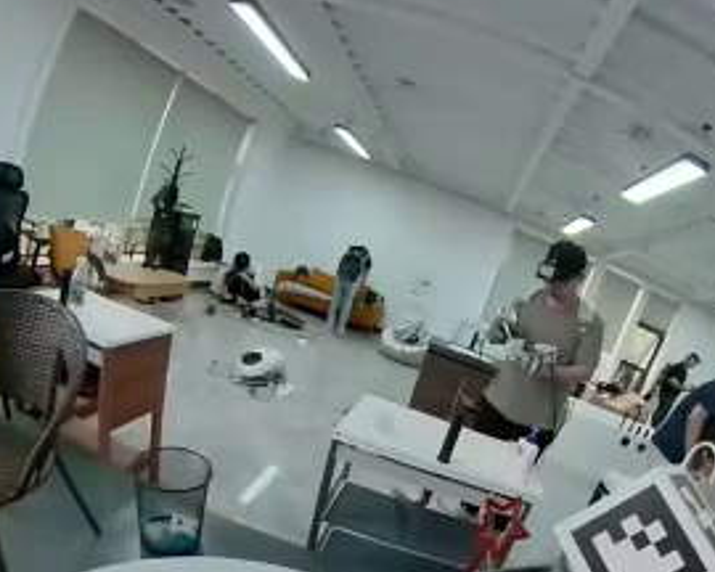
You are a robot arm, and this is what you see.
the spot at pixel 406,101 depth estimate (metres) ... 4.30
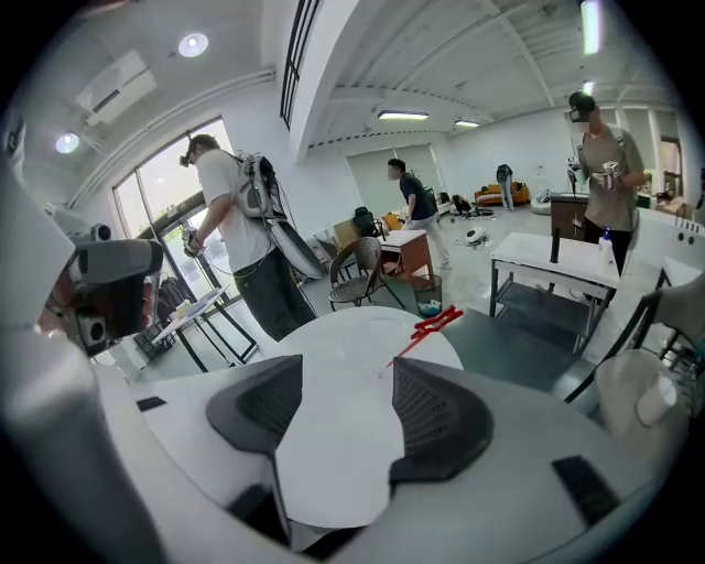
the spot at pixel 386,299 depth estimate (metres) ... 1.70
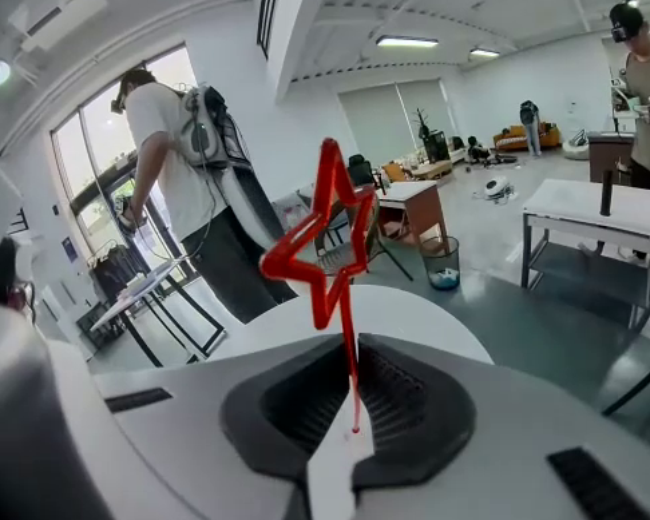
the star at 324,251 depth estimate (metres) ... 1.43
